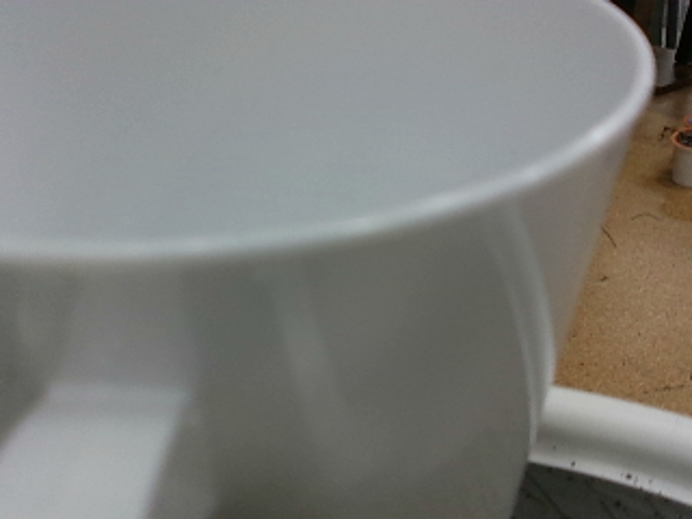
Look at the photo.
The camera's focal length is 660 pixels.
which one is more distant point <664, 83> or point <574, 405> Point <664, 83>
which one is more distant point <636, 305> or point <561, 453> Point <636, 305>
which one is more distant point <606, 262> or point <667, 355> Point <606, 262>
How far does the camera sit from point <626, 176>? [cm] 68 centimetres
What distance is there between point <626, 176> and point <606, 262>? [cm] 18 centimetres
If you measured straight from point <667, 355> to point <664, 83> with a ruler, what would you get? [cm] 58 centimetres
